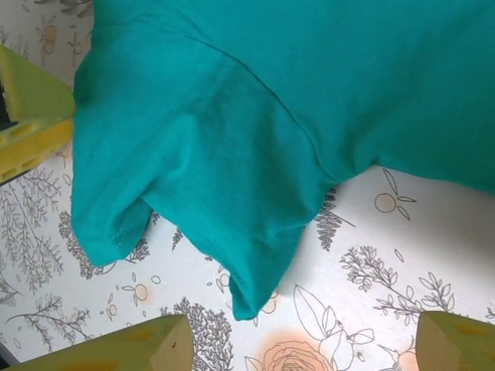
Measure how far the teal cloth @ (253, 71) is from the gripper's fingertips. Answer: 0.116 metres
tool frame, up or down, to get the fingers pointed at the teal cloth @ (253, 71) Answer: up
